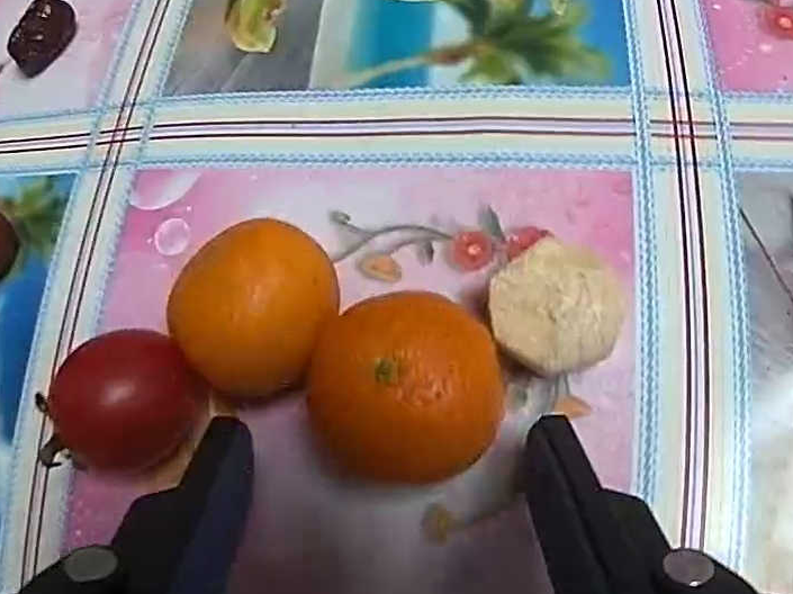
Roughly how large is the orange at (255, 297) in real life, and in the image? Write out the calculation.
True span ≈ 3.4 cm
Edges: (208, 383), (295, 227)
Apparent span = √((295 - 208)² + (383 - 227)²) = 179 px
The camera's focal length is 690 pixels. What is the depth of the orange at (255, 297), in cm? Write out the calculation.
Depth = focal length × true span / apparent span = 690 × 3.4 / 179 = 13.1 cm
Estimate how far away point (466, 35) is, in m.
0.17
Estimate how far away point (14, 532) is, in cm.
14.5
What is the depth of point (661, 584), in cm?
7.4
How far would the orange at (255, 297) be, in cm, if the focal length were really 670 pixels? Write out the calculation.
Depth = focal length × true span / apparent span = 670 × 3.4 / 179 = 12.7 cm
